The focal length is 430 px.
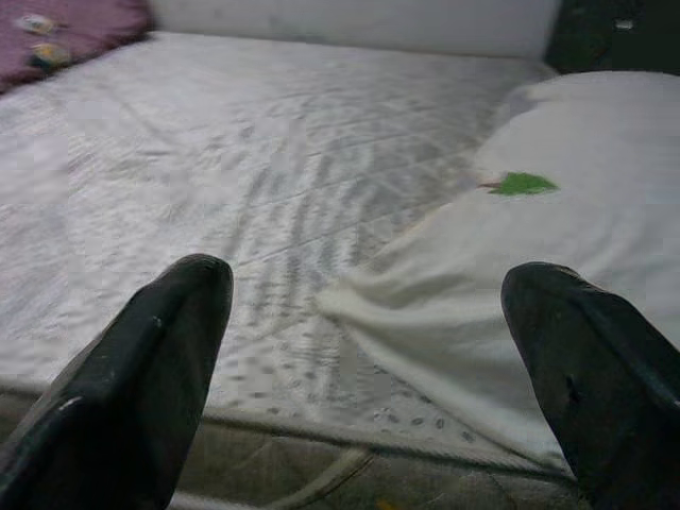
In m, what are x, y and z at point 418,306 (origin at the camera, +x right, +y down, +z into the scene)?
(0.054, 0.037, 0.308)

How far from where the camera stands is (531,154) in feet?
1.187

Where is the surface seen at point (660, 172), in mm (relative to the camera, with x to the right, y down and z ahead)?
(227, -58, 307)

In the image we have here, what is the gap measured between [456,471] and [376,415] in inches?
2.50

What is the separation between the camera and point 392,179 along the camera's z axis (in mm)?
621

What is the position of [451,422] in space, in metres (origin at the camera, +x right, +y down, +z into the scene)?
(0.078, 0.121, 0.311)

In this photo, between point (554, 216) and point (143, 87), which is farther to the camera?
point (143, 87)

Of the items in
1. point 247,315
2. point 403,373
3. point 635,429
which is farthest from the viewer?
point 247,315

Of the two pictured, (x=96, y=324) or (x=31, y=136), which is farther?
(x=31, y=136)

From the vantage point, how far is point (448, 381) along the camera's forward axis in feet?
1.013

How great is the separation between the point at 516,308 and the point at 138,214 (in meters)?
0.498

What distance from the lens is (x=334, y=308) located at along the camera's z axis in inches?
14.84

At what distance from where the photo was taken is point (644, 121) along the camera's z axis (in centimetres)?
37.2

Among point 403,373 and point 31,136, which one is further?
point 31,136

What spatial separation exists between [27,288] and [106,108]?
517mm

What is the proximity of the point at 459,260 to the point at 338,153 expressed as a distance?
0.423m

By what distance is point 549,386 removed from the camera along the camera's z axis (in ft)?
0.269

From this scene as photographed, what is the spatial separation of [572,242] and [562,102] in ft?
0.798

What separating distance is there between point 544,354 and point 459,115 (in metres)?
0.863

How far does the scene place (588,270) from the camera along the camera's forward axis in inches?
10.38

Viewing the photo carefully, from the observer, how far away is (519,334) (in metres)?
0.096

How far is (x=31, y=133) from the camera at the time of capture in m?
0.683

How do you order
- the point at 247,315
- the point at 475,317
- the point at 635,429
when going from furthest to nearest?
the point at 247,315
the point at 475,317
the point at 635,429
